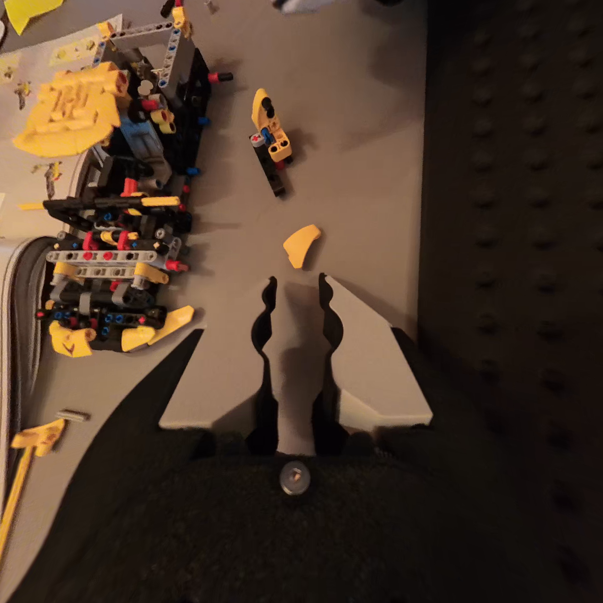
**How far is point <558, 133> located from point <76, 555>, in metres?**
0.23

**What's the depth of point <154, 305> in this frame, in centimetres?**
17

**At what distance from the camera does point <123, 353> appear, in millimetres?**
176

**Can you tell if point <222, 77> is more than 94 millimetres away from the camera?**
Yes

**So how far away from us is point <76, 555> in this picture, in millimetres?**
43

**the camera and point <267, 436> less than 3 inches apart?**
No

